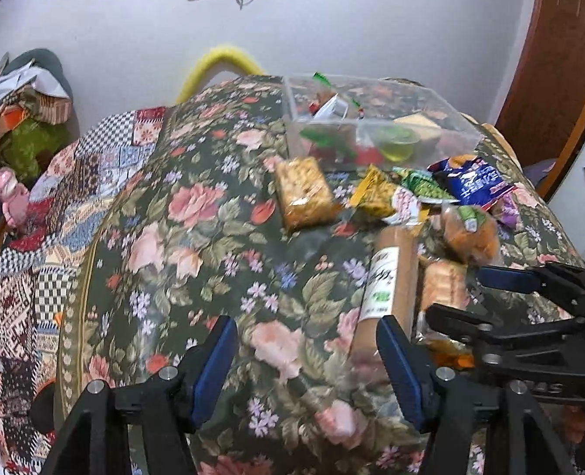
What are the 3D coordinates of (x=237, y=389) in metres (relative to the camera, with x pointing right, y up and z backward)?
(-0.040, -0.106, -0.164)

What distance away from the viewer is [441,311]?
141 mm

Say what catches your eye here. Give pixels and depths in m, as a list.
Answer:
- floral cloth (220,254): 0.243 m
- curved yellow bar (220,59): 1.119 m

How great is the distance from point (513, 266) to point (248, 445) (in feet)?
1.003

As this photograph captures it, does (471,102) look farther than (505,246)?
Yes

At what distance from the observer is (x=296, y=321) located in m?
0.199

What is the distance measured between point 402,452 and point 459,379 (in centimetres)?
10.6

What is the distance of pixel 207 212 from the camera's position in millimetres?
272

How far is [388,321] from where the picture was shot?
98mm

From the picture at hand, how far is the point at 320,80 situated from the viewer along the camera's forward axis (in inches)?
11.26

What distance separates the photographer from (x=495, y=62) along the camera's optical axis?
1.267 metres

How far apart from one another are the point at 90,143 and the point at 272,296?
0.851m

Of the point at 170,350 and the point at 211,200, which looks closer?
the point at 170,350

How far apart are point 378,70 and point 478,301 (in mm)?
1610

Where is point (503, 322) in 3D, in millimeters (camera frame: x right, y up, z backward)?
(185, -73, -172)

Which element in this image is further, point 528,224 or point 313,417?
point 528,224

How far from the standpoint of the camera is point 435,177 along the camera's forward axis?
291 millimetres

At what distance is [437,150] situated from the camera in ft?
0.945
